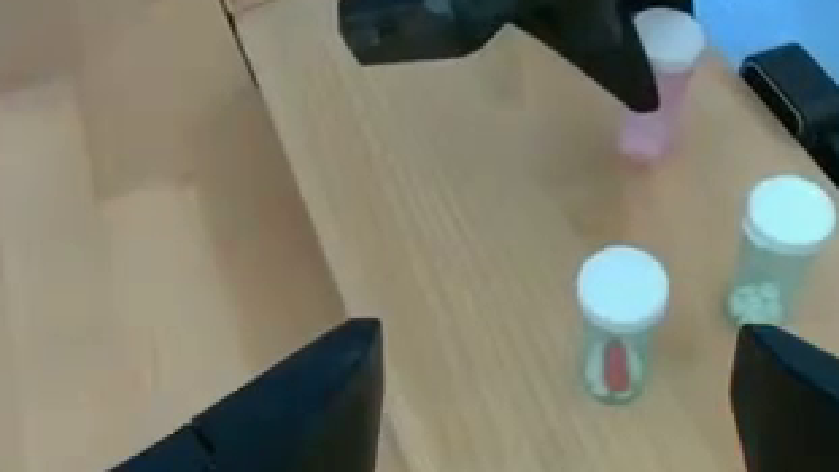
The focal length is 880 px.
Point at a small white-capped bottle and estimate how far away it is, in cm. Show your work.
Pixel: (789, 206)
Edges: (740, 244), (812, 259)
Size in the image = sqrt((812 - 740)^2 + (259 - 244)^2) = 74 px
Physical size ≈ 2.2 cm
Distance = focal length * physical size / size in the image = 880 * 2.2 / 74 = 26.2 cm
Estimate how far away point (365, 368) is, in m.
0.095
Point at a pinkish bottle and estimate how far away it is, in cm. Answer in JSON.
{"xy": [670, 33], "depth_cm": 30.9}
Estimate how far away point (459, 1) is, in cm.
23.2
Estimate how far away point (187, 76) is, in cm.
47.7
